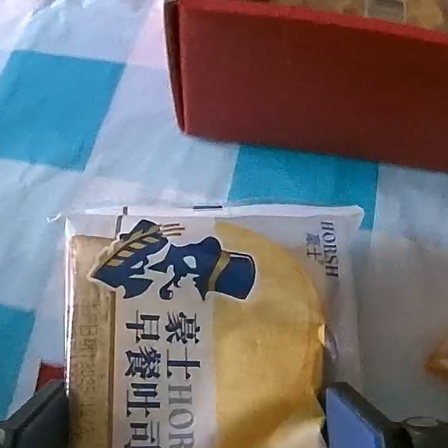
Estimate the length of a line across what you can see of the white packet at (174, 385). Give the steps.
Physical size ~ 6.4 cm
Opposite edges: (68, 384), (318, 387)
Size in pixels = sqrt((318 - 68)**2 + (387 - 384)**2) = 250 px
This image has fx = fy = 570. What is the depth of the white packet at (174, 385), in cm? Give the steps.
Distance from the camera = focal length * physical size / size in pixels = 570 * 6.4 / 250 = 14.6 cm
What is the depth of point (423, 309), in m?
0.192
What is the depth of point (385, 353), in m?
0.187
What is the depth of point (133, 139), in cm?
21.8
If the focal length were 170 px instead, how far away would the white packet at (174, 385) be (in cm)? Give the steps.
Distance from the camera = focal length * physical size / size in pixels = 170 * 6.4 / 250 = 4.4 cm
